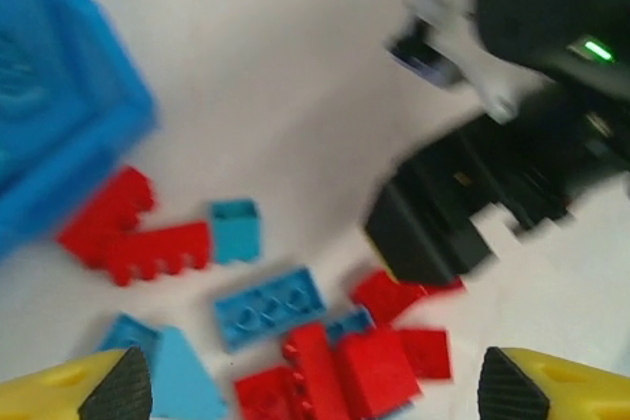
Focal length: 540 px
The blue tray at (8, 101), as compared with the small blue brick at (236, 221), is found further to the left in the image.
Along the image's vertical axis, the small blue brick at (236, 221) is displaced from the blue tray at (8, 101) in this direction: down.
